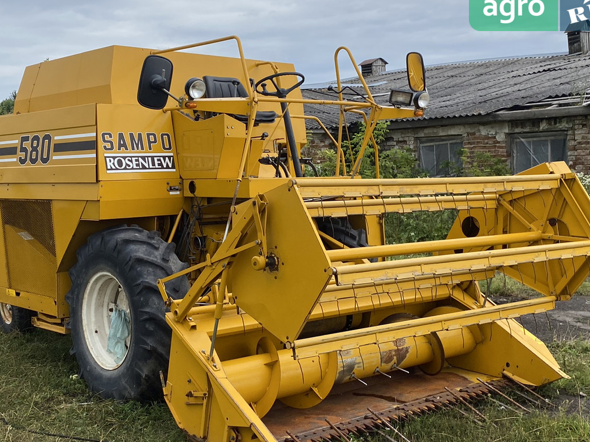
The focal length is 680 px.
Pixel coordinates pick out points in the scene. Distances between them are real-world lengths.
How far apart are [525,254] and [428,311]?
3.94ft

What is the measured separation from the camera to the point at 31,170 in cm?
517

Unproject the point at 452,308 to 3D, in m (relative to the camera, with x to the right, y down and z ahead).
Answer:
(1.08, 0.60, 4.71)

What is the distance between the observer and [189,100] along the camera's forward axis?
407 cm

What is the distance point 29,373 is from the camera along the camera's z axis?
5011 mm

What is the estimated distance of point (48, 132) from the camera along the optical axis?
4.98 m

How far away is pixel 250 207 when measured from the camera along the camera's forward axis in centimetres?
330

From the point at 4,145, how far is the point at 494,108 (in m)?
8.23

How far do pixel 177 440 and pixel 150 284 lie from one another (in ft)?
3.04

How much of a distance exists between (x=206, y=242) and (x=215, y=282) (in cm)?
110

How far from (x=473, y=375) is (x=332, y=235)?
1.41m

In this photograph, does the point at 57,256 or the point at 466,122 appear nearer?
the point at 57,256

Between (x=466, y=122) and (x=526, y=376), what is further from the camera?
(x=466, y=122)

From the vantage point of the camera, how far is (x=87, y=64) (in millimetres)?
5117

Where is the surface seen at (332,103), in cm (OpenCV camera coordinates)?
(25, -79, 463)

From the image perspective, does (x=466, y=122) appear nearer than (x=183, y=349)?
No

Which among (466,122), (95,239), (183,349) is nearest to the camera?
(183,349)

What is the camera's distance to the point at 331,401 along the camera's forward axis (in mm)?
4242

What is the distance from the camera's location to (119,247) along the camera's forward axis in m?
4.29

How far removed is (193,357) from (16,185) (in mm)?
2610

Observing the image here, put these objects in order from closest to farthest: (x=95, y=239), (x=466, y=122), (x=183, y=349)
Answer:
(x=183, y=349) → (x=95, y=239) → (x=466, y=122)

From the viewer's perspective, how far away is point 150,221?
481cm

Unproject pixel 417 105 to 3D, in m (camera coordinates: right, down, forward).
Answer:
(0.89, -0.84, 5.03)
